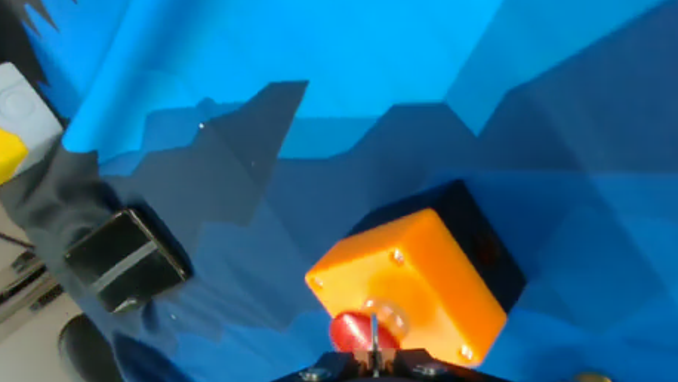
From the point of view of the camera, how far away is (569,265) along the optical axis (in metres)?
0.34

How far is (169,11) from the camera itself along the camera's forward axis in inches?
15.20

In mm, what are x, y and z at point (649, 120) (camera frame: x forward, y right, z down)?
(270, 129, -29)

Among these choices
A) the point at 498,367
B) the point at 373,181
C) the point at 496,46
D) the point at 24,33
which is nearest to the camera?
the point at 496,46

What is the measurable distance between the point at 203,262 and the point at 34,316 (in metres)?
1.47

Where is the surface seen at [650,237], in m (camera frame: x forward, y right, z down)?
(0.300, 0.143, 0.021)

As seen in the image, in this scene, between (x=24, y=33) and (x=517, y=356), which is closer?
(x=517, y=356)

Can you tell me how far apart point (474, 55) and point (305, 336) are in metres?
0.29

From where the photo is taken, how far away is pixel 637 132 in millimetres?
276

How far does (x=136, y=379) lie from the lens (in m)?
0.69

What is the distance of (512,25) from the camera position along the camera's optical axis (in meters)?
0.28

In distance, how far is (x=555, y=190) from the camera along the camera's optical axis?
1.036 feet

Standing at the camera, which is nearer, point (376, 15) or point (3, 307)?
point (376, 15)

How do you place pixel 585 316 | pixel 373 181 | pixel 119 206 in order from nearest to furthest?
pixel 585 316 → pixel 373 181 → pixel 119 206

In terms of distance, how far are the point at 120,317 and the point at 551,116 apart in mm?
511

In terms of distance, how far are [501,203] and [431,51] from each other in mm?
87

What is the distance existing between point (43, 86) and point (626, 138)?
449 millimetres

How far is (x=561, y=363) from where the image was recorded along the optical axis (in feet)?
1.24

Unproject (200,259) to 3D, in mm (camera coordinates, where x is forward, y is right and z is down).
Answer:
(549, -111, 56)

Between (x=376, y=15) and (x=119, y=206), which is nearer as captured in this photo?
(x=376, y=15)

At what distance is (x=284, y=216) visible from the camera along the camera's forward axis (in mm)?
454

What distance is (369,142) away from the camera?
1.217ft

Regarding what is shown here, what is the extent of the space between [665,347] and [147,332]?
1.611 feet
